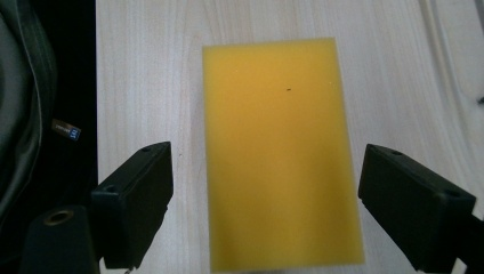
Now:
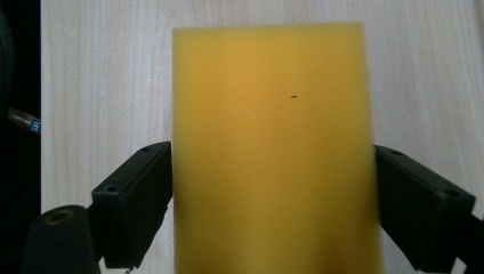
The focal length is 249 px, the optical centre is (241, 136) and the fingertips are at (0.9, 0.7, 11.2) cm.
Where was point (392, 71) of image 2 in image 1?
[364, 73]
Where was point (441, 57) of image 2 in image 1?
[401, 61]
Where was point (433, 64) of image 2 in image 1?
[395, 66]
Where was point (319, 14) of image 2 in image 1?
[306, 32]
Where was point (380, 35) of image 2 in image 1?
[354, 47]
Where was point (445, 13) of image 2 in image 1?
[402, 28]
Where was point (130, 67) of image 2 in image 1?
[164, 77]
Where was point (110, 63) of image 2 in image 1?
[148, 74]
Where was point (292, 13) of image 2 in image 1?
[286, 32]
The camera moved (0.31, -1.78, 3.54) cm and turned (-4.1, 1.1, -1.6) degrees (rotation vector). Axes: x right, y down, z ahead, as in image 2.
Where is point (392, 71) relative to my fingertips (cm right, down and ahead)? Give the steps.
Same point in image 1: (364, 73)
Lens distortion: small
Without the rotation = (364, 73) rotated by (4.1, -1.1, 1.6) degrees = (363, 58)
Parallax in x = 363 - 392 = -29 px
Pixels from centre = 363 - 241 = 122 px
Depth = (focal length · move right - pixels from centre · move ahead) / parallax = (249 · 0.31 - 122 · 3.54) / (-29) = (77.19 - 431.88) / (-29) = -354.69 / (-29) = 12.2 cm
Right of the camera = (x - centre x) · depth / focal length = (392 - 241) · 12.2 / 249 = 7.4 cm
Down from the camera = (y - centre y) · depth / focal length = (71 - 136) · 12.2 / 249 = -3.2 cm
From the fingertips = (right, down, depth) - fingertips = (7.4, -3.2, 12.2) - (0.9, 0.7, 11.2) = (6.5, -3.9, 1.0) cm
Would closing now pinch that exact spot? no
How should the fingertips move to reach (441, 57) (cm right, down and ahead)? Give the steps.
Same point in image 1: (401, 61)
Lens distortion: small
Without the rotation = (401, 61) rotated by (4.1, -1.1, 1.6) degrees = (400, 47)
Parallax in x = 400 - 441 = -41 px
Pixels from centre = 400 - 241 = 159 px
Depth = (focal length · move right - pixels from centre · move ahead) / parallax = (249 · 0.31 - 159 · 3.54) / (-41) = (77.19 - 562.86) / (-41) = -485.67 / (-41) = 11.8 cm
Right of the camera = (x - centre x) · depth / focal length = (441 - 241) · 11.8 / 249 = 9.5 cm
Down from the camera = (y - centre y) · depth / focal length = (57 - 136) · 11.8 / 249 = -3.7 cm
From the fingertips = (right, down, depth) - fingertips = (9.5, -3.7, 11.8) - (0.9, 0.7, 11.2) = (8.6, -4.4, 0.6) cm
Would closing now pinch that exact spot? no
